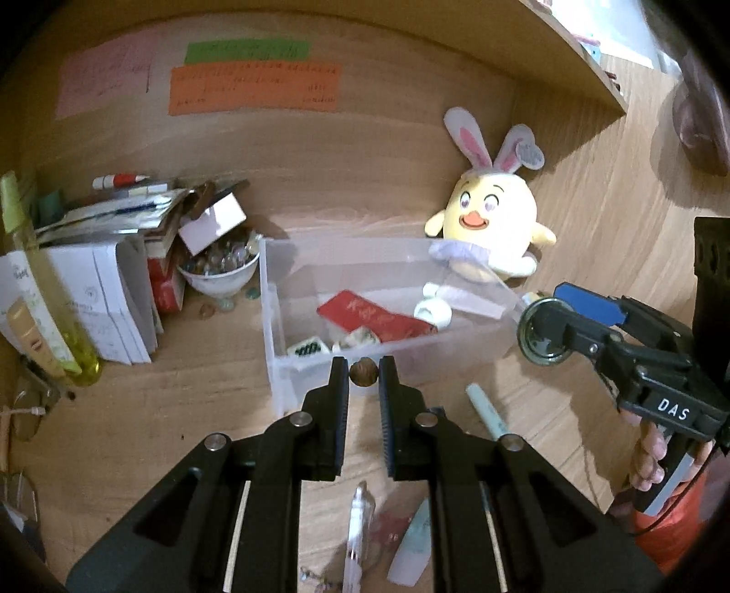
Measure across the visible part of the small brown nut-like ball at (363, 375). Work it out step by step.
Actual size ≈ 1.3 cm
Endpoints: (363, 358), (363, 386)
Size in the image = 386 - 358 = 28 px
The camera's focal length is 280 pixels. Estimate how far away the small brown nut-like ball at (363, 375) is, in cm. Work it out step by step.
Distance = focal length * actual size / size in the image = 280 * 1.3 / 28 = 13.0 cm
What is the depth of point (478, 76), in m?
0.319
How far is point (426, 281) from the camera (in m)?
0.397
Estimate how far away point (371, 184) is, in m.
0.389
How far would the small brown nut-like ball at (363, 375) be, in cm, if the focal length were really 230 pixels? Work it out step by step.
Distance = focal length * actual size / size in the image = 230 * 1.3 / 28 = 10.7 cm
